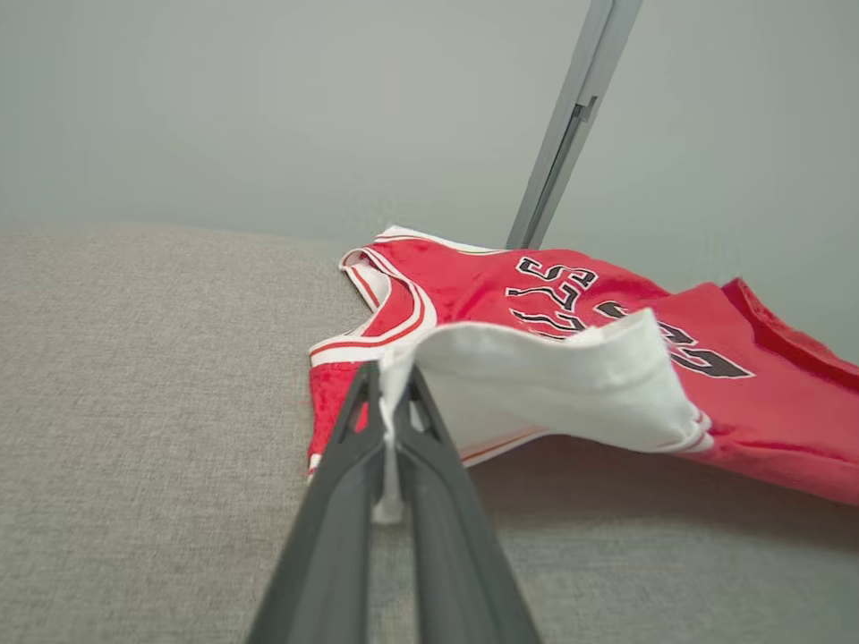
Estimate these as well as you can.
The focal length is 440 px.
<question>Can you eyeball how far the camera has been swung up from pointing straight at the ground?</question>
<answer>56°</answer>
